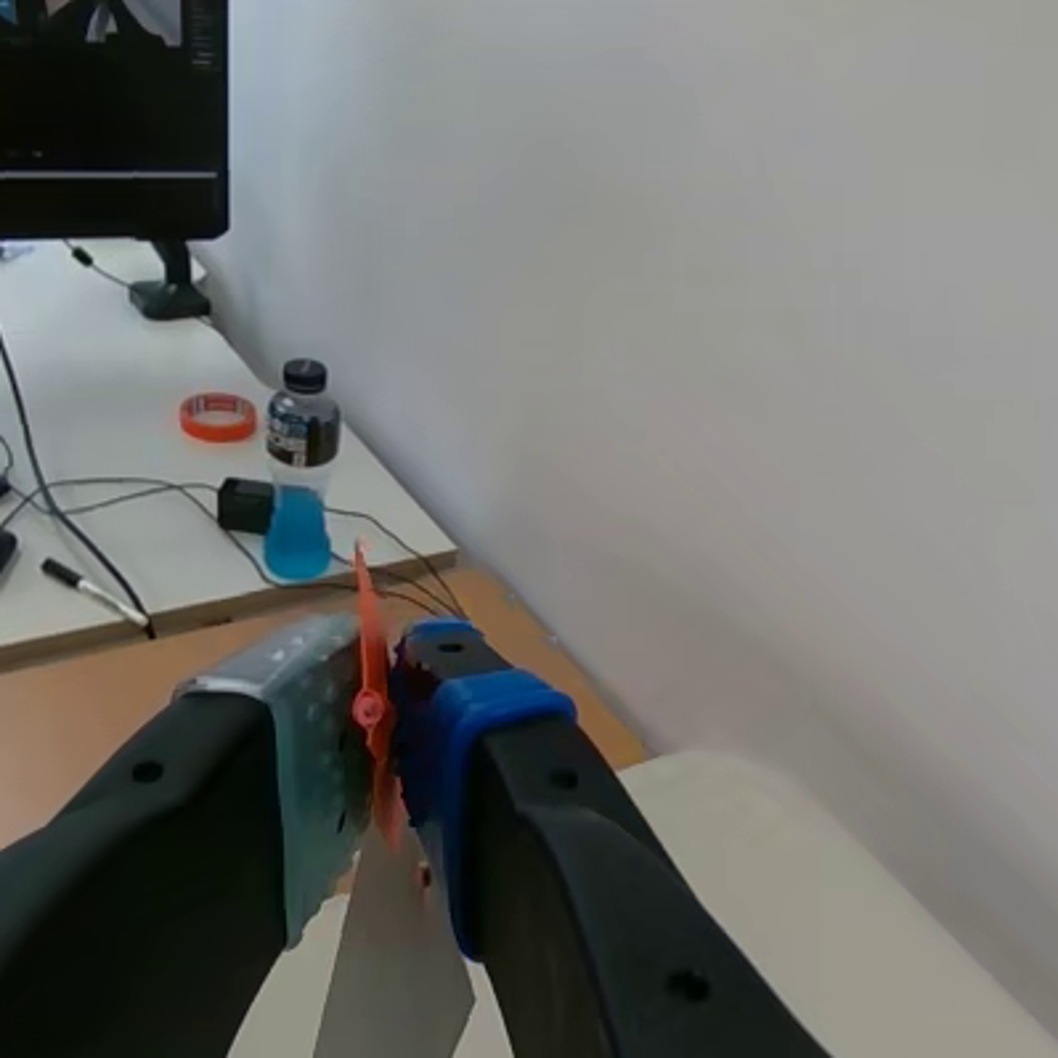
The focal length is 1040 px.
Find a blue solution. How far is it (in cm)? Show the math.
Pixel: (298, 542)
Endpoints: (298, 486), (298, 579)
Apparent span = 579 - 486 = 93 px
Actual span ≈ 9.4 cm
Distance from the camera = focal length × actual span / apparent span = 1040 × 9.4 / 93 = 105.1 cm
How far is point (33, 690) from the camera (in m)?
0.895
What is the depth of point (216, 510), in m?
1.126
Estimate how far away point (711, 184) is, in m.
0.750
